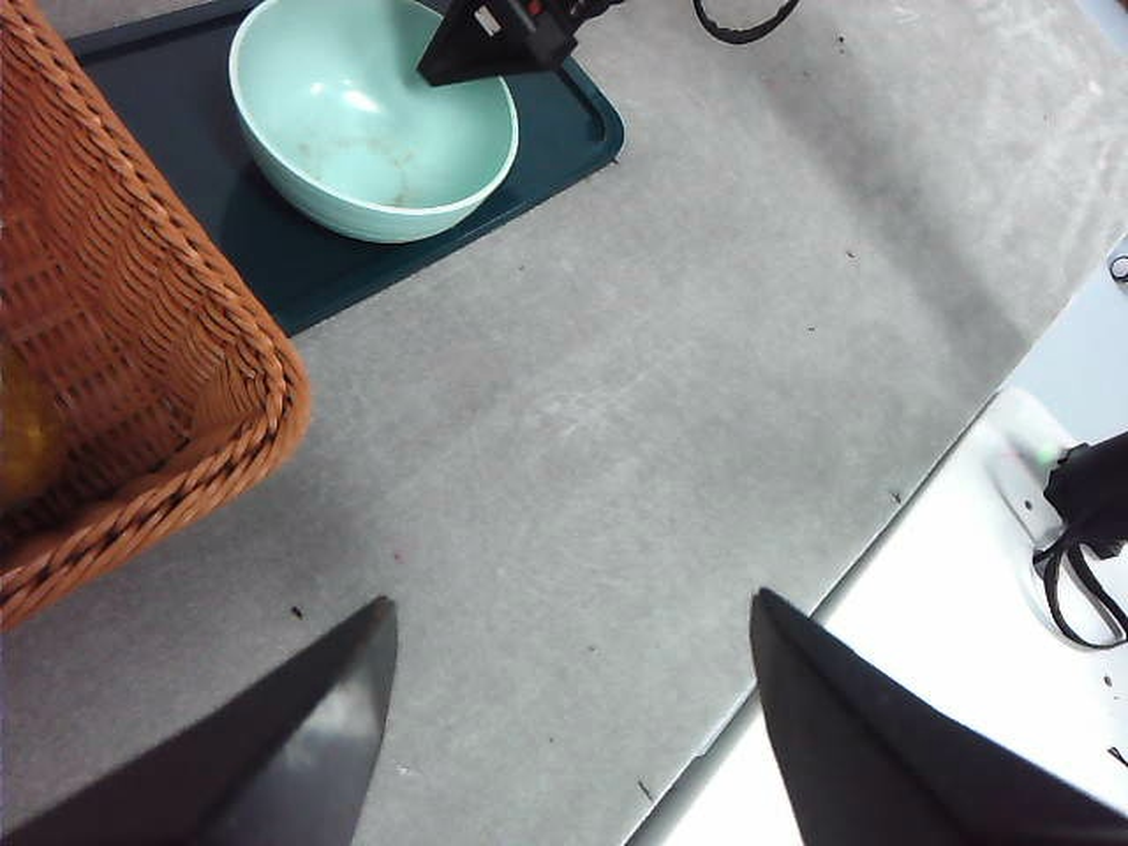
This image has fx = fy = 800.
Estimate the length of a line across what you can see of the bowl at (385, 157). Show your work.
Actual span ≈ 12.1 cm
Edge pixels: (240, 121), (517, 121)
Span in pixels = 517 − 240 = 277 px
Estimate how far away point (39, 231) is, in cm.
31.1
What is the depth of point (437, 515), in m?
0.343
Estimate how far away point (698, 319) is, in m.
0.443
